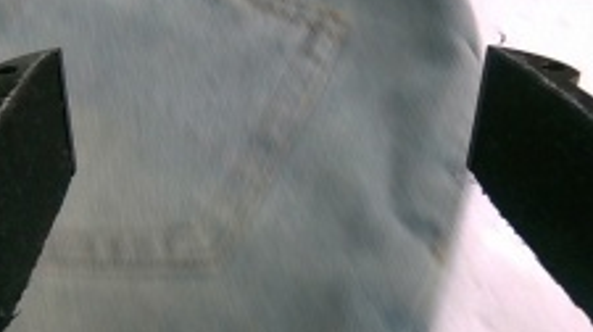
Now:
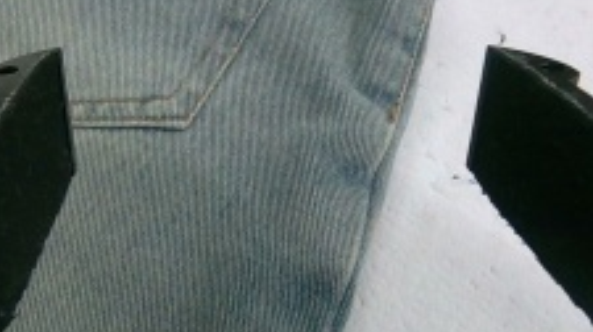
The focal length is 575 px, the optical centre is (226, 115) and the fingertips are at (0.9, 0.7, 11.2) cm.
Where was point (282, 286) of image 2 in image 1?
out of view
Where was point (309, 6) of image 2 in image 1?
[347, 124]
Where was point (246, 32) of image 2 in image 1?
[280, 156]
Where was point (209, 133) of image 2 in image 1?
[241, 269]
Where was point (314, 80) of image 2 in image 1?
[353, 209]
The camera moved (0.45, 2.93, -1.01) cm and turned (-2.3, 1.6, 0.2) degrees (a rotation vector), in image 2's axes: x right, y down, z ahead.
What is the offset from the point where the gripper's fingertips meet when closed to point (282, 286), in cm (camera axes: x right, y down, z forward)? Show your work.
Match in image 1: out of view, so can't triangulate
Depth by eye ~ 14.3 cm
Right of the camera = (x - centre x) * depth / focal length = (282 - 226) * 14.3 / 575 = 1.4 cm
Down from the camera = (y - centre y) * depth / focal length = (286 - 115) * 14.3 / 575 = 4.3 cm
From the fingertips = (right, down, depth) - fingertips = (1.4, 4.3, 14.3) - (0.9, 0.7, 11.2) = (0.5, 3.6, 3.1) cm
Would closing now pinch that exact spot? no
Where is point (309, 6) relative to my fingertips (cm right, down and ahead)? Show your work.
Match in image 1: (347, 124)
Lens distortion: small
Corrected for the turn = (347, 124) rotated by (2.3, -1.6, -0.2) degrees = (330, 101)
Disparity in y = 101 - 6 = 95 px
Pixels from centre = 101 - 115 = -14 px
Depth = (focal length * move down - pixels from centre * move ahead) / disparity = (575 * 2.93 - (-14) * (-1.01)) / 95 = (1684.75 - 14.14) / 95 = 1670.61 / 95 = 17.6 cm
Right of the camera = (x - centre x) * depth / focal length = (309 - 226) * 17.6 / 575 = 2.5 cm
Down from the camera = (y - centre y) * depth / focal length = (6 - 115) * 17.6 / 575 = -3.3 cm
From the fingertips = (right, down, depth) - fingertips = (2.5, -3.3, 17.6) - (0.9, 0.7, 11.2) = (1.6, -4.0, 6.4) cm
Would closing now pinch that exact spot? no
